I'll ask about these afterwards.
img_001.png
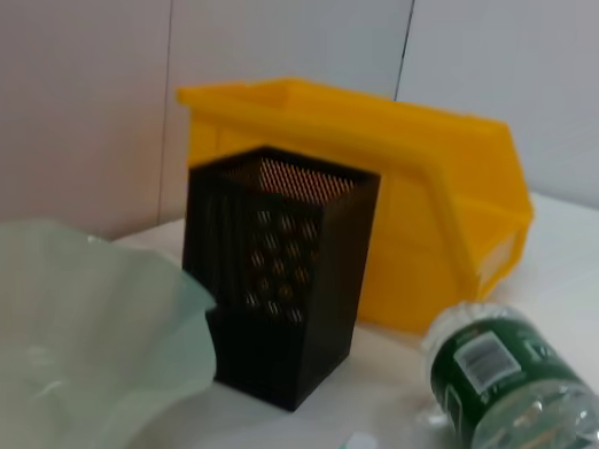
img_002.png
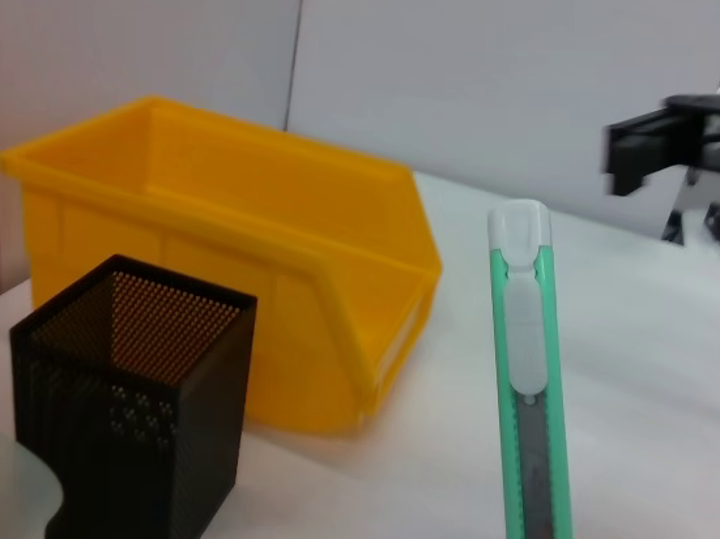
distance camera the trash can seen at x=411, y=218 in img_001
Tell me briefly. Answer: Estimated at 15.7 in.
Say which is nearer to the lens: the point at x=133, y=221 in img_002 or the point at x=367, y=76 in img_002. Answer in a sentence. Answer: The point at x=133, y=221 in img_002 is nearer the lens.
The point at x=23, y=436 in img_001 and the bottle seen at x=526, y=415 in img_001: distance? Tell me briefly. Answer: Straight line: 8.1 in.
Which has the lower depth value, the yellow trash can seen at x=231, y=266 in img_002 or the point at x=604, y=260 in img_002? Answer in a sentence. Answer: The yellow trash can seen at x=231, y=266 in img_002 is closer.
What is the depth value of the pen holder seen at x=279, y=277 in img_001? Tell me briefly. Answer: 12.7 in, roughly.
